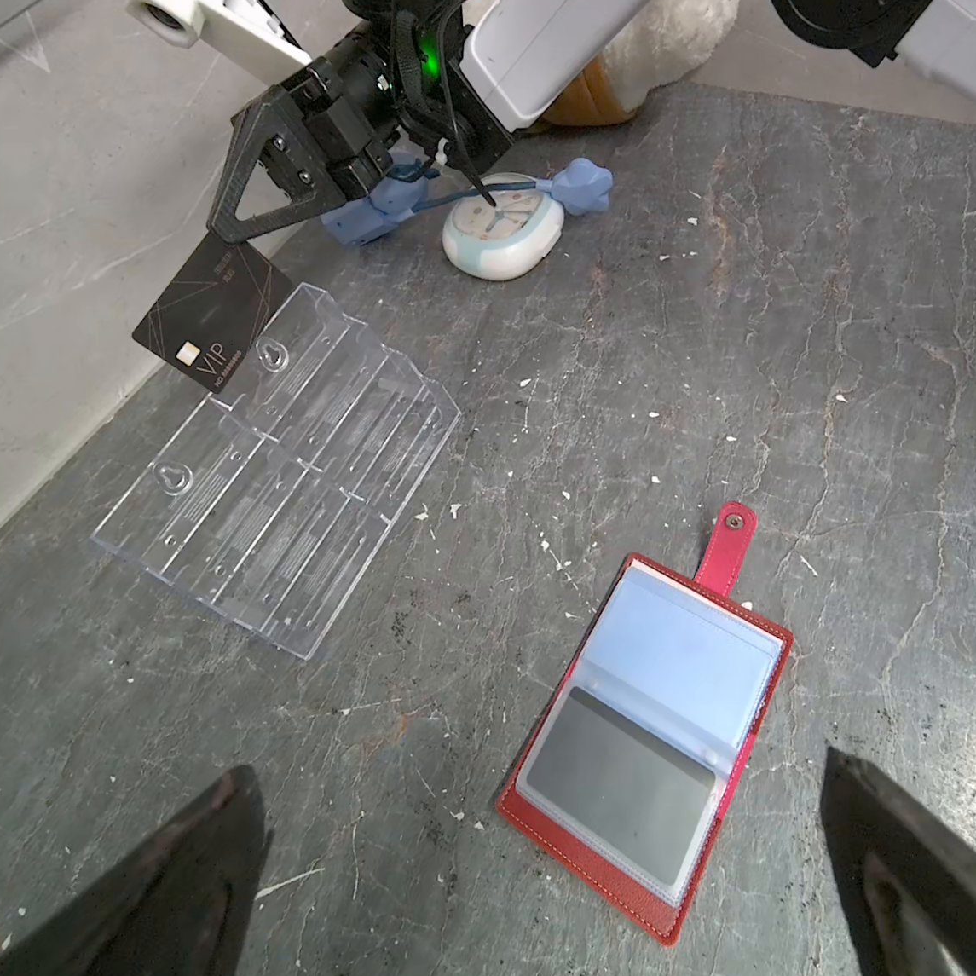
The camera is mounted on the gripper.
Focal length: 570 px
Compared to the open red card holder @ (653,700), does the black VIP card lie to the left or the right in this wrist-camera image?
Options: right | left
left
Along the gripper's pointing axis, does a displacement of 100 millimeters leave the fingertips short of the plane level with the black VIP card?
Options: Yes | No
Yes
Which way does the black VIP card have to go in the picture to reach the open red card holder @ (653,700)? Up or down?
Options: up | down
down
